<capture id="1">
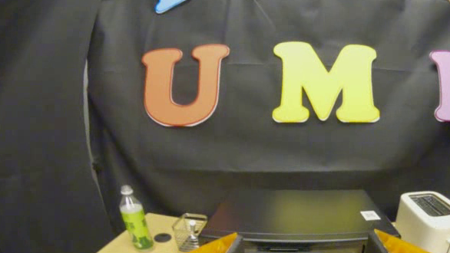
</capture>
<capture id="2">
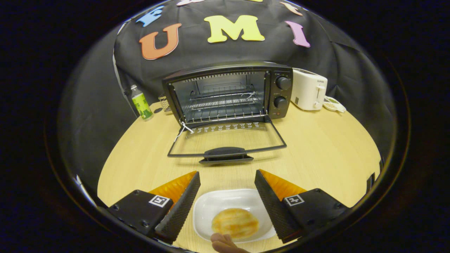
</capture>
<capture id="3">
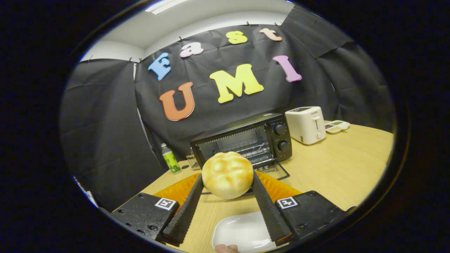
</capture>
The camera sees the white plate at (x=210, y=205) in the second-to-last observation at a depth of 6.5in.
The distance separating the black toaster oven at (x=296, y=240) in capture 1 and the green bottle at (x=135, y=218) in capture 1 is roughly 16.3in.
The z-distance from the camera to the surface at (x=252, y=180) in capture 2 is 8.1in.
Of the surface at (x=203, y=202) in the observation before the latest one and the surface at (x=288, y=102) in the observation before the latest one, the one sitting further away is the surface at (x=288, y=102) in the observation before the latest one.
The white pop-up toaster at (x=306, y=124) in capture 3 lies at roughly 15.0in from the camera.
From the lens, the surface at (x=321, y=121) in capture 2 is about 12.4in away.
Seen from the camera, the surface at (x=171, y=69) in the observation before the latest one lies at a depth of 21.0in.
